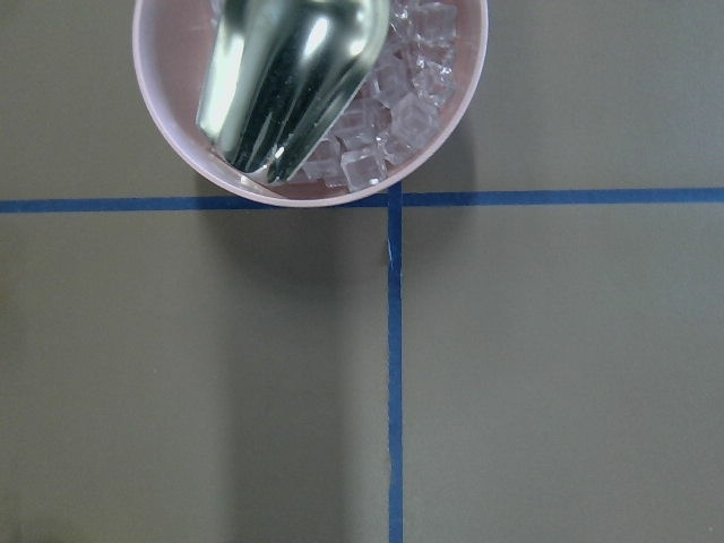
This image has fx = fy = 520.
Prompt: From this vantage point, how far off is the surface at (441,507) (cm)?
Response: 37.0

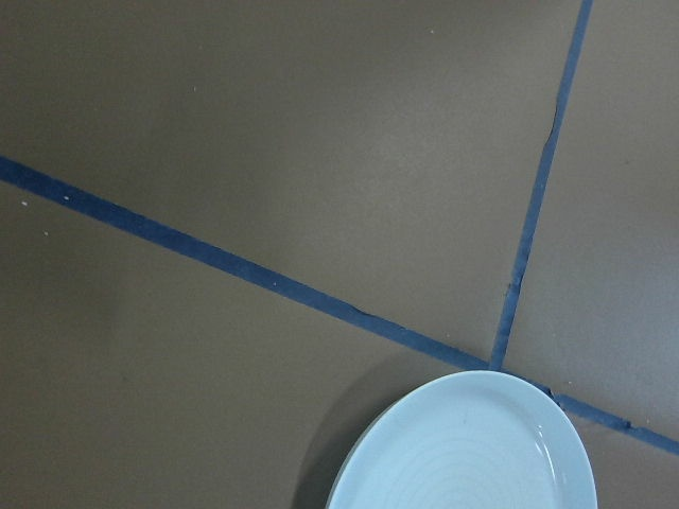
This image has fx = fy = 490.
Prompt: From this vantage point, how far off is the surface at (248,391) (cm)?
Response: 24.6

